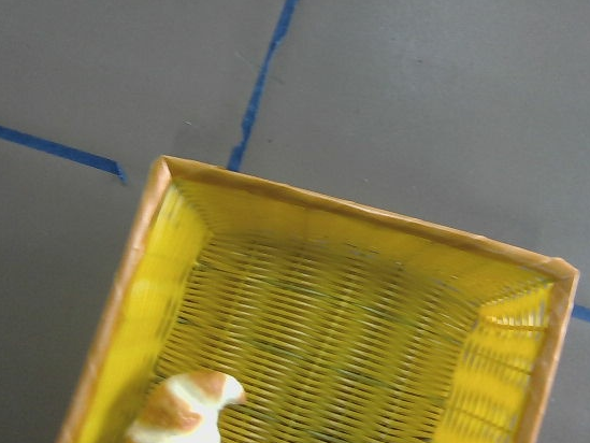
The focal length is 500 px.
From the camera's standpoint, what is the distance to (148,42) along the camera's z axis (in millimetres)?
409

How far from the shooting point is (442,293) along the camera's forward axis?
371 millimetres

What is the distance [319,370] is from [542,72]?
29.4cm

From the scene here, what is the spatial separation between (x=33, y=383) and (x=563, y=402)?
15.90 inches

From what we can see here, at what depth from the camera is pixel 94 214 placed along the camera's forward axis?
1.302ft

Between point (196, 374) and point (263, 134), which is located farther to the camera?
point (263, 134)

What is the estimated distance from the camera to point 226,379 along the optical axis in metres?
0.35

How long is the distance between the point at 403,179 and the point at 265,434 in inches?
8.66

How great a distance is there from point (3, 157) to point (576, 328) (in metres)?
0.47

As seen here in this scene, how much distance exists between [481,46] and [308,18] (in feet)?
0.47

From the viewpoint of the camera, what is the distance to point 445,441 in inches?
14.12

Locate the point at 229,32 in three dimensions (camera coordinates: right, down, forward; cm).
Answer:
(-5.4, -15.5, 40.7)

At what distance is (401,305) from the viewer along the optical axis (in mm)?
373

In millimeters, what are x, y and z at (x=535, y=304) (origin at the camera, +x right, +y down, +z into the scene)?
(161, 56, 331)

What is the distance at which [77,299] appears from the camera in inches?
15.37

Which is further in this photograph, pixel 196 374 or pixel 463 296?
pixel 463 296

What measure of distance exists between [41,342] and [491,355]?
1.107 ft

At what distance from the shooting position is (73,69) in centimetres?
40.9

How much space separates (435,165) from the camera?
392 millimetres

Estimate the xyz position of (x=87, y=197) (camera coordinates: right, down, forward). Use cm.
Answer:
(-16.5, -1.9, 39.8)

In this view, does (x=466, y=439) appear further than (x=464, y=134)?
No
